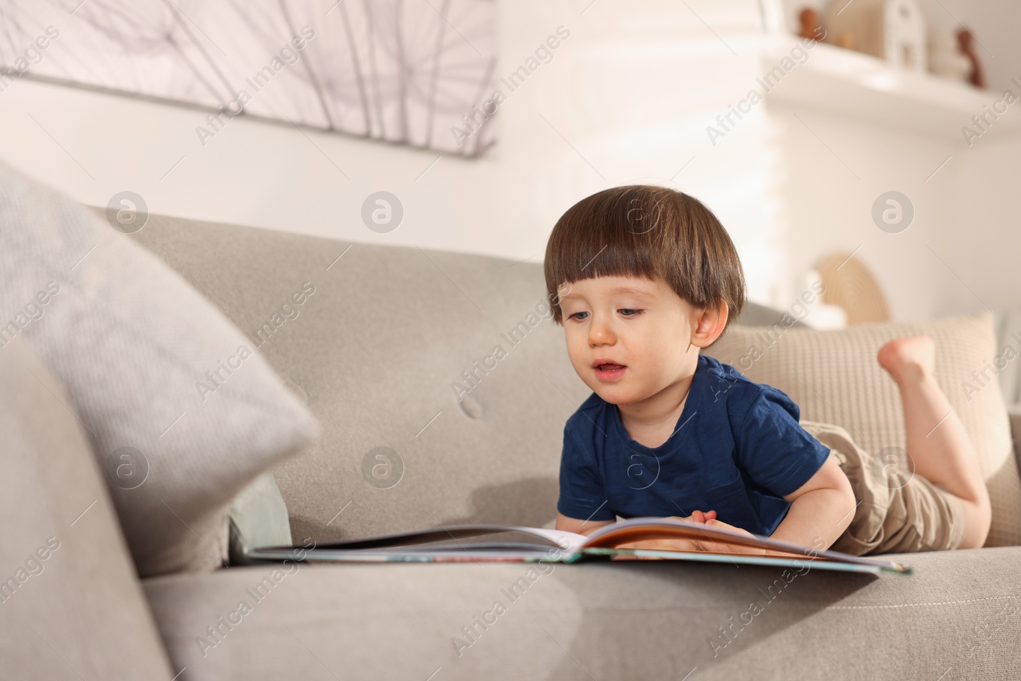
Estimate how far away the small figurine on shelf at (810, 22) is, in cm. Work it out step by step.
Opposite edges: (811, 7), (811, 39)
Physical size: about 13.0 cm
Size in pixels = 39 - 7 = 32 px
Focal length: about 770 px
Distance from the camera = focal length * physical size / size in pixels = 770 * 13.0 / 32 = 312.8 cm
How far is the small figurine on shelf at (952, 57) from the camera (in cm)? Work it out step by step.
Opposite edges: (950, 31), (950, 79)
Physical size: about 21.5 cm
Size in pixels = 79 - 31 = 48 px
Distance from the camera = focal length * physical size / size in pixels = 770 * 21.5 / 48 = 344.9 cm
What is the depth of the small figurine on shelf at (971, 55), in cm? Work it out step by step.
Opposite edges: (962, 26), (978, 87)
Physical size: about 29.8 cm
Size in pixels = sqrt((978 - 962)^2 + (87 - 26)^2) = 63 px
Distance from the camera = focal length * physical size / size in pixels = 770 * 29.8 / 63 = 364.2 cm
